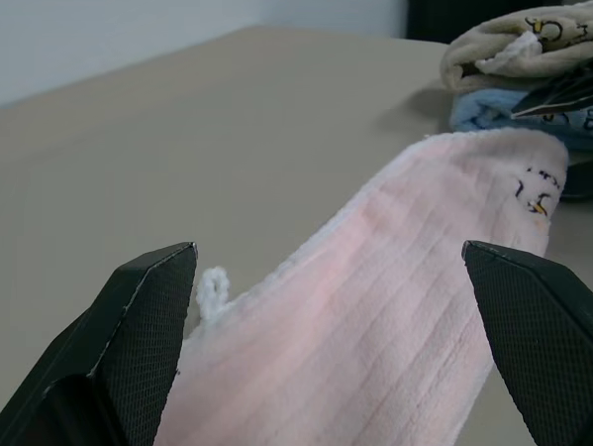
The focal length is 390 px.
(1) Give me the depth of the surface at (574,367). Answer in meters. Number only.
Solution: 0.062
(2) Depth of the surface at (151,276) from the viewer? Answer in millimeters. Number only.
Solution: 76
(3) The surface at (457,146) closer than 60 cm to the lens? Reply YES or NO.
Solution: YES.
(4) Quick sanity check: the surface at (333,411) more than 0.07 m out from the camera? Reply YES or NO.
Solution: YES.
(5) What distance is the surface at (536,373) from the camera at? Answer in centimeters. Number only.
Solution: 7.2
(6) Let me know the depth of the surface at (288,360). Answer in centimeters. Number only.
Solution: 17.6
